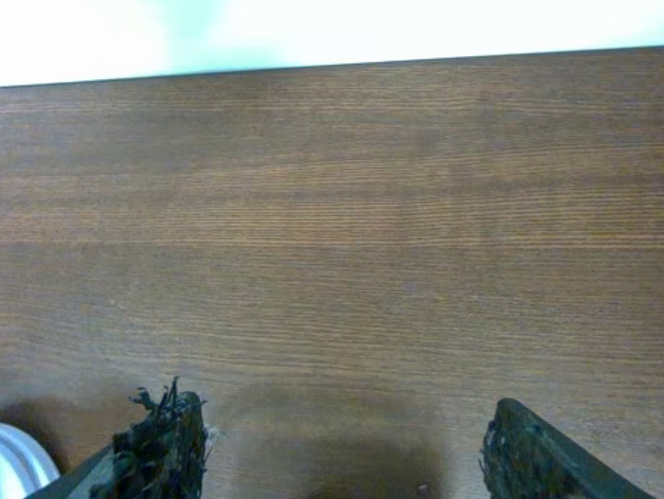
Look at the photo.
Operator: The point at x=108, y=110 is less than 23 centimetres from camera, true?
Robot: no
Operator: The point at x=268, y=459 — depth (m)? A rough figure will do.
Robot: 0.34 metres
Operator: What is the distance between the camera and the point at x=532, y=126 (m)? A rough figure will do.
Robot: 0.34 metres
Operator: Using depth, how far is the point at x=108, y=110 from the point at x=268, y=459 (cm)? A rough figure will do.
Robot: 33 centimetres
